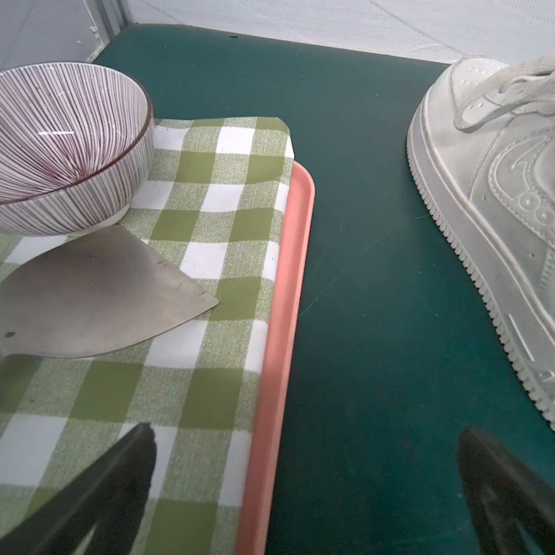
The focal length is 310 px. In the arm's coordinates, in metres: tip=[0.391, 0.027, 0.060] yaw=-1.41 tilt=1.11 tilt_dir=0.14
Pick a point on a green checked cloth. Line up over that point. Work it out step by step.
Green checked cloth: pixel (205, 217)
Going straight down, the gripper lands at: (304, 467)
Gap right in the image ≈ -0.064 m
Gap up in the image ≈ 0.124 m
Image right, in the arm's axes = (cos(yaw), sin(yaw)) = (cos(-1.41), sin(-1.41)) = (0.160, -0.987)
Image up, in the arm's axes = (-sin(yaw), cos(yaw)) = (0.987, 0.160)
Move = gap right × image right + gap up × image up = -0.064 × (0.160, -0.987) + 0.124 × (0.987, 0.160) = (0.112, 0.083) m
Goal = tip + move = (0.391, 0.027) + (0.112, 0.083) = (0.503, 0.110) m
Length of the move = √(0.112² + 0.083²) = 0.139 m
Lined up before moving (within 0.02 m)? 0.139 ≥ 0.02, so no
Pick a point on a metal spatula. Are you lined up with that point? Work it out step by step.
Metal spatula: pixel (85, 299)
Going straight down, the gripper lands at: (304, 467)
Gap right in the image ≈ -0.105 m
Gap up in the image ≈ 0.061 m
Image right, in the arm's axes = (cos(yaw), sin(yaw)) = (cos(-1.41), sin(-1.41)) = (0.160, -0.987)
Image up, in the arm's axes = (-sin(yaw), cos(yaw)) = (0.987, 0.160)
Move = gap right × image right + gap up × image up = -0.105 × (0.160, -0.987) + 0.061 × (0.987, 0.160) = (0.043, 0.113) m
Goal = tip + move = (0.391, 0.027) + (0.043, 0.113) = (0.434, 0.140) m
Length of the move = √(0.043² + 0.113²) = 0.121 m
Lined up (within 0.02 m)? 0.121 ≥ 0.02, so no
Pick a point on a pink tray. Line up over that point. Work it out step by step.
Pink tray: pixel (283, 308)
Going straight down, the gripper lands at: (304, 467)
Gap right in the image ≈ -0.013 m
Gap up in the image ≈ 0.068 m
Image right, in the arm's axes = (cos(yaw), sin(yaw)) = (cos(-1.41), sin(-1.41)) = (0.160, -0.987)
Image up, in the arm's axes = (-sin(yaw), cos(yaw)) = (0.987, 0.160)
Move = gap right × image right + gap up × image up = -0.013 × (0.160, -0.987) + 0.068 × (0.987, 0.160) = (0.065, 0.024) m
Goal = tip + move = (0.391, 0.027) + (0.065, 0.024) = (0.456, 0.051) m
Length of the move = √(0.065² + 0.024²) = 0.069 m
Lined up before moving (within 0.02 m)? 0.069 ≥ 0.02, so no
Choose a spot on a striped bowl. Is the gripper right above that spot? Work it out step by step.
Striped bowl: pixel (22, 144)
Going straight down, the gripper lands at: (304, 467)
Gap right in the image ≈ -0.171 m
Gap up in the image ≈ 0.149 m
Image right, in the arm's axes = (cos(yaw), sin(yaw)) = (cos(-1.41), sin(-1.41)) = (0.160, -0.987)
Image up, in the arm's axes = (-sin(yaw), cos(yaw)) = (0.987, 0.160)
Move = gap right × image right + gap up × image up = -0.171 × (0.160, -0.987) + 0.149 × (0.987, 0.160) = (0.120, 0.193) m
Goal = tip + move = (0.391, 0.027) + (0.120, 0.193) = (0.511, 0.220) m
Length of the move = √(0.120² + 0.193²) = 0.227 m
Lined up (within 0.02 m)? 0.227 ≥ 0.02, so no
